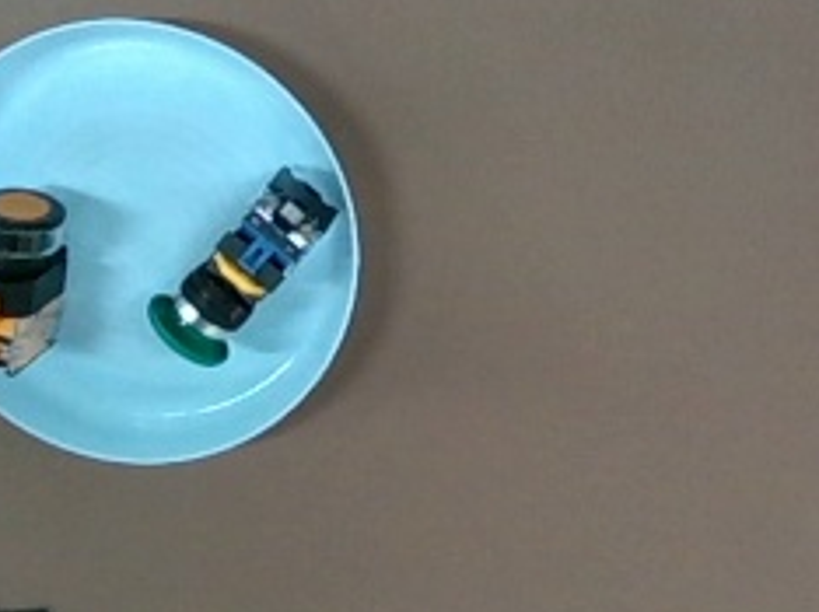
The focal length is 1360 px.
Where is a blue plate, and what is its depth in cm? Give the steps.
Pixel: (141, 120)
Opposite edges: (133, 22), (133, 463)
Apparent size = 463 - 22 = 441 px
Actual size ≈ 18.4 cm
Distance from the camera = focal length * actual size / apparent size = 1360 * 18.4 / 441 = 56.7 cm
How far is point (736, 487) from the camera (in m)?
0.569
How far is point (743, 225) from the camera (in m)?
0.549
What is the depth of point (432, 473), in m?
0.574
